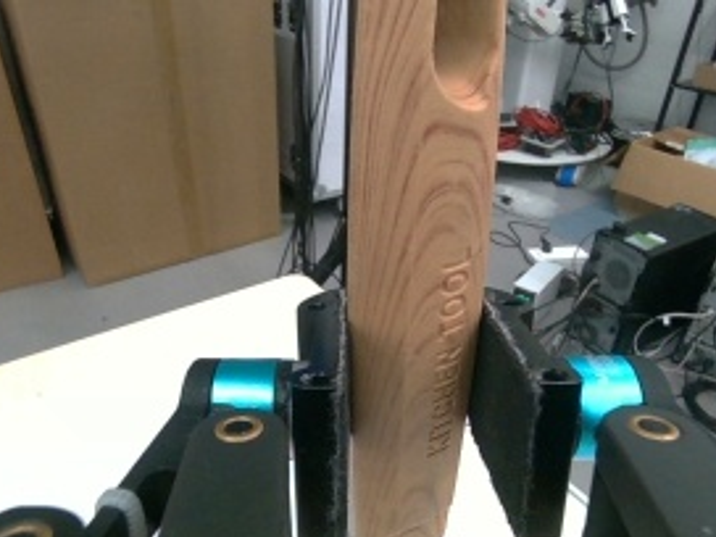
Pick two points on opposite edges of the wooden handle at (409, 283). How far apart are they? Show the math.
Actual size ≈ 2.1 cm
Opposite edges: (347, 282), (481, 286)
Size in pixels = √((481 − 347)² + (286 − 282)²) = 134 px
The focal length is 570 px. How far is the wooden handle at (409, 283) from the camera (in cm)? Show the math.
Distance from the camera = focal length × actual size ÷ size in pixels = 570 × 2.1 ÷ 134 = 8.9 cm
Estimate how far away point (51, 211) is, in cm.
195.3
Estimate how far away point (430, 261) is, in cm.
8.6
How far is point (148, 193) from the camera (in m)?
1.876
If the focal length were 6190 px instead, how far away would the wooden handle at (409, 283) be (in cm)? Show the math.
Distance from the camera = focal length × actual size ÷ size in pixels = 6190 × 2.1 ÷ 134 = 97.0 cm
